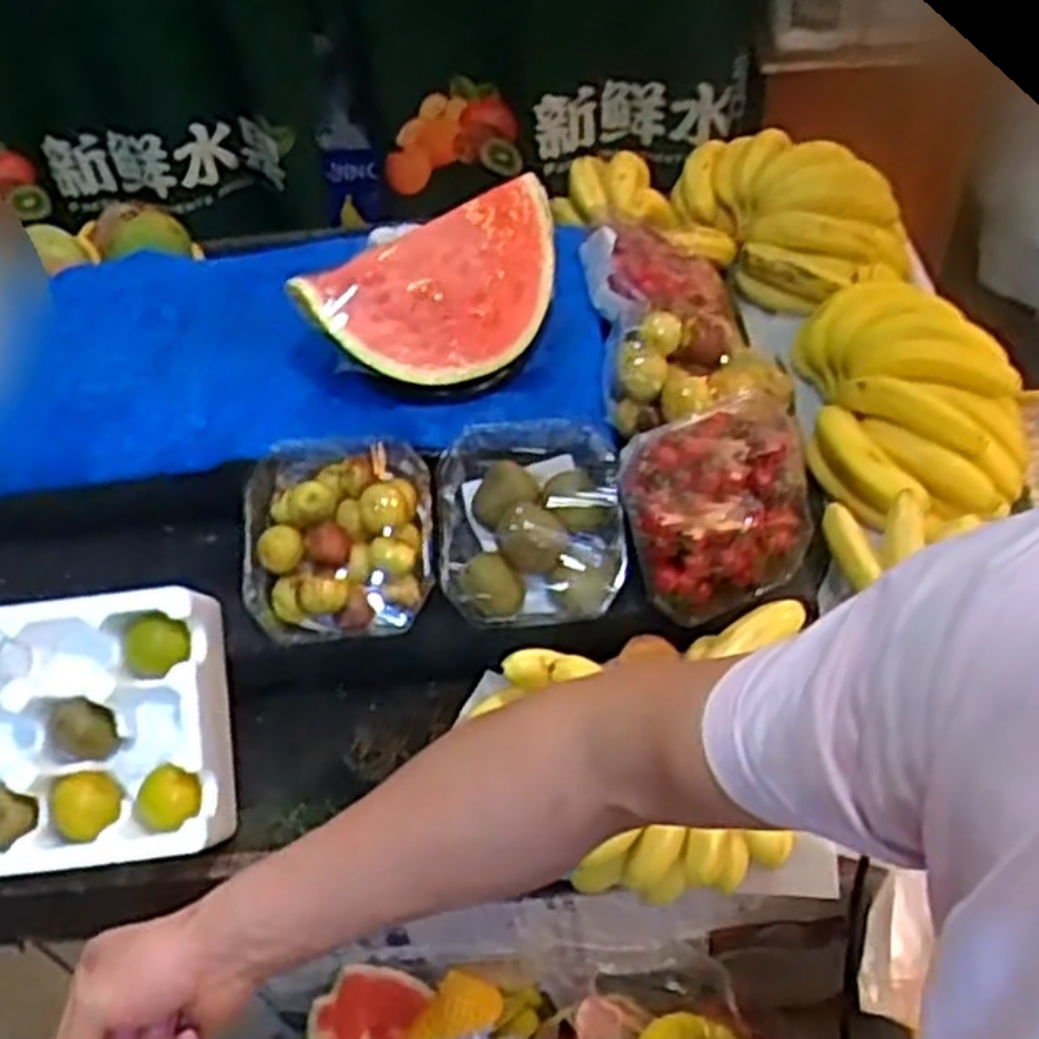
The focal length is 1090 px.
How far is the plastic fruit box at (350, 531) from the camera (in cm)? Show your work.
Edges: (337, 441), (337, 640)
Physical span ≈ 15.4 cm
Span in pixels = 640 - 441 = 199 px
Distance = focal length * physical span / span in pixels = 1090 * 15.4 / 199 = 84.4 cm
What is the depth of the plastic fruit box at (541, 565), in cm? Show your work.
Edges: (532, 420), (532, 627)
Physical span ≈ 15.9 cm
Span in pixels = 627 - 420 = 207 px
Distance = focal length * physical span / span in pixels = 1090 * 15.9 / 207 = 83.7 cm
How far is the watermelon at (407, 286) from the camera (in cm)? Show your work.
Edges: (294, 300), (545, 188)
Physical span ≈ 21.7 cm
Span in pixels = sqrt((545 - 294)^2 + (300 - 188)^2) = 275 px
Distance = focal length * physical span / span in pixels = 1090 * 21.7 / 275 = 86.0 cm
